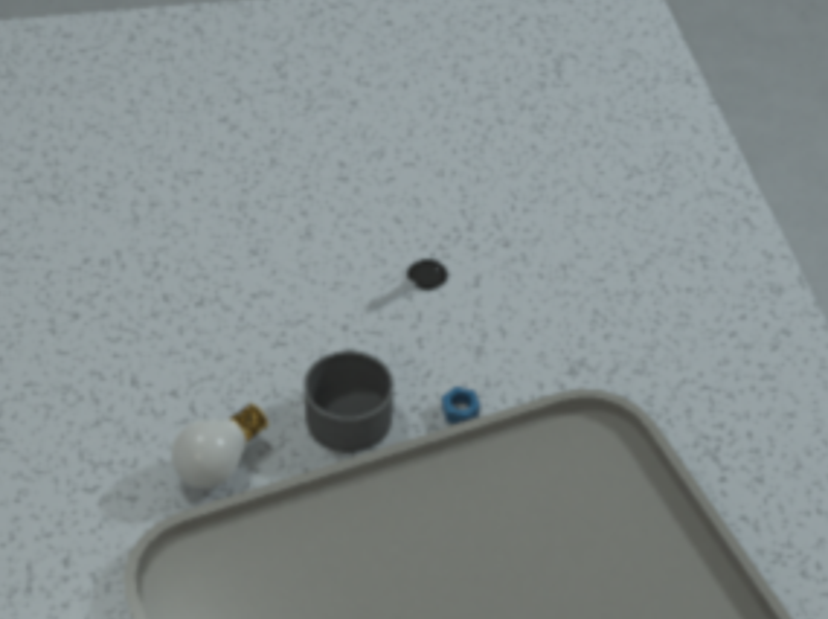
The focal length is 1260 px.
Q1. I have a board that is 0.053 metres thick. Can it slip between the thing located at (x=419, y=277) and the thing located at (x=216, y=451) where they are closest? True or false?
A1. true

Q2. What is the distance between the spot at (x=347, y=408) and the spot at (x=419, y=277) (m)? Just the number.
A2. 0.112

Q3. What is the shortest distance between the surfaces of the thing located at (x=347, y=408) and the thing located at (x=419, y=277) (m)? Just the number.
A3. 0.060

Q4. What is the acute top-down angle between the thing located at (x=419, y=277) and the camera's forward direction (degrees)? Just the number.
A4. 49

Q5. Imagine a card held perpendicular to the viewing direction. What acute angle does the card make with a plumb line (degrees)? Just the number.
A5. 46

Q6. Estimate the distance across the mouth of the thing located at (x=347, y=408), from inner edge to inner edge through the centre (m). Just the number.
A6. 0.045

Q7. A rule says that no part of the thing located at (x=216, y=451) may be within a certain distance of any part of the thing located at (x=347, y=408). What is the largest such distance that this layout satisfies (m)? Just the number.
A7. 0.022

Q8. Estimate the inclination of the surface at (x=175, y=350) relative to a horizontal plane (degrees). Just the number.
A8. 0

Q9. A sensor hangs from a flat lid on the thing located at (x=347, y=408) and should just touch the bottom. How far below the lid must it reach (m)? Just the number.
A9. 0.026

